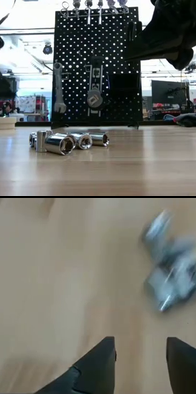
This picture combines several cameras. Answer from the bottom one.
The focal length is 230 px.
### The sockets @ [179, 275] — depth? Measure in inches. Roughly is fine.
about 8 in

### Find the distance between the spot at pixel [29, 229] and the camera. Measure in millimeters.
about 223 mm

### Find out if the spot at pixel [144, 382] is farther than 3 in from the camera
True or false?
true

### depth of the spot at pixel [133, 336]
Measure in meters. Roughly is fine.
about 0.18 m

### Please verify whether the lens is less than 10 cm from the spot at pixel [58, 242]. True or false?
false

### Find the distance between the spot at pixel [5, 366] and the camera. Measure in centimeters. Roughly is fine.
about 15 cm

